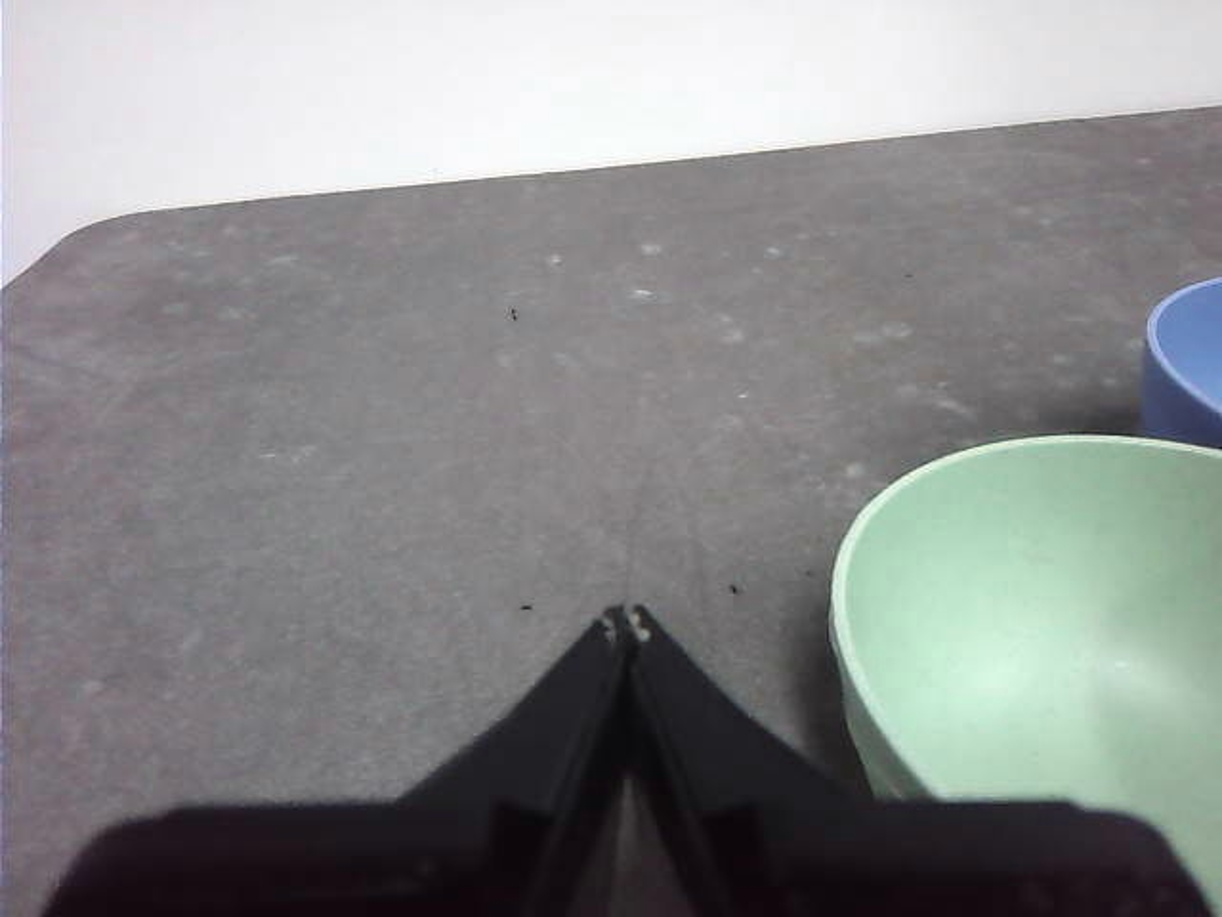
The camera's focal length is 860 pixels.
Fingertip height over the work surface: 12.0 centimetres
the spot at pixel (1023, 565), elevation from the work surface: 4.3 centimetres
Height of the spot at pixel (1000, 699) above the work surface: 1.7 centimetres
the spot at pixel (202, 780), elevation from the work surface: 0.0 centimetres
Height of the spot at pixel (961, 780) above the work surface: 1.5 centimetres
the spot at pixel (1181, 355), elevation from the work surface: 5.6 centimetres
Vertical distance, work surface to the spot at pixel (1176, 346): 6.1 centimetres
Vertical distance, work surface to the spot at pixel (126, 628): 0.0 centimetres
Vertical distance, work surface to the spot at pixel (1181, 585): 4.2 centimetres
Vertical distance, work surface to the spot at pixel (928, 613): 4.3 centimetres
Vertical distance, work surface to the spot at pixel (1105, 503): 6.0 centimetres
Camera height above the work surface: 21.7 centimetres
